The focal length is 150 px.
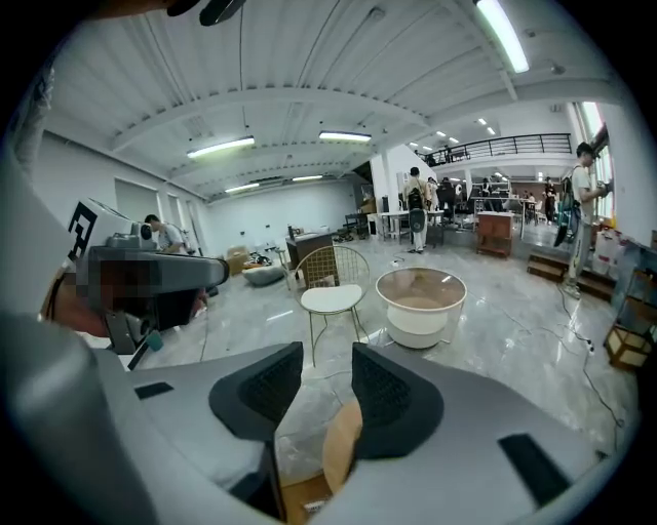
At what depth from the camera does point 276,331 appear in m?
1.45

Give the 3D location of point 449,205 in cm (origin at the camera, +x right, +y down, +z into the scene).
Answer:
(303.2, -148.8, 310.5)

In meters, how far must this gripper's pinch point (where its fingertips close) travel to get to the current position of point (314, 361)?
1.16

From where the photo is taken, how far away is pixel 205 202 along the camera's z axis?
4.57 meters

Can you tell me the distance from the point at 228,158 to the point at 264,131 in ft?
3.43

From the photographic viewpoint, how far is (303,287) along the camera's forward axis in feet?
7.67

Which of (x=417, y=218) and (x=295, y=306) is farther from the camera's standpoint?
(x=417, y=218)

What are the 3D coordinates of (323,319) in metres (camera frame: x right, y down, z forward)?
(-0.032, 0.553, 1.525)

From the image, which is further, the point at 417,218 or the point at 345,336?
the point at 417,218

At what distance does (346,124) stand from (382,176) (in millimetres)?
2480

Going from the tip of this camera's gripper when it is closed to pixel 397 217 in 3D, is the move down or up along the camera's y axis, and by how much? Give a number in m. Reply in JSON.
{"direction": "up", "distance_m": 1.338}

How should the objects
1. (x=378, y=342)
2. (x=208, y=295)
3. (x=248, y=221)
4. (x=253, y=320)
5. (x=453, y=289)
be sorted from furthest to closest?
(x=248, y=221) > (x=208, y=295) > (x=253, y=320) > (x=378, y=342) > (x=453, y=289)

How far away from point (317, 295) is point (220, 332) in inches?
54.19

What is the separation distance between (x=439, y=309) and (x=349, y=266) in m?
2.14

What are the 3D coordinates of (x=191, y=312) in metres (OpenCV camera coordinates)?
(-0.159, 0.055, 0.142)

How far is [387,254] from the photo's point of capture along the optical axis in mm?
3118

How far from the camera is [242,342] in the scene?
4.332 ft

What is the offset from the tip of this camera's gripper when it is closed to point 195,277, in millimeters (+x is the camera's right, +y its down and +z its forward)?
(-112, -42, 8)

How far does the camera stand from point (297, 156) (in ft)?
12.54

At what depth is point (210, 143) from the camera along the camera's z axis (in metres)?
2.05

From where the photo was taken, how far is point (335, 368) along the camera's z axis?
96.5cm

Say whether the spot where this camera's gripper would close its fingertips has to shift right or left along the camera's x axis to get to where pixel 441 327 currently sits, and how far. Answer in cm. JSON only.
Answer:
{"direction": "right", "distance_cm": 77.4}

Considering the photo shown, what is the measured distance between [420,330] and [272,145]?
14.114 ft

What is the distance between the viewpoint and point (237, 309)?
197.6 centimetres

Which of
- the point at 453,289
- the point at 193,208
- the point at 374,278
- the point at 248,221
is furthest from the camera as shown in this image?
the point at 248,221

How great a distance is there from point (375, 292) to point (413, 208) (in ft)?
6.83

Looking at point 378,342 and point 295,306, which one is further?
point 295,306
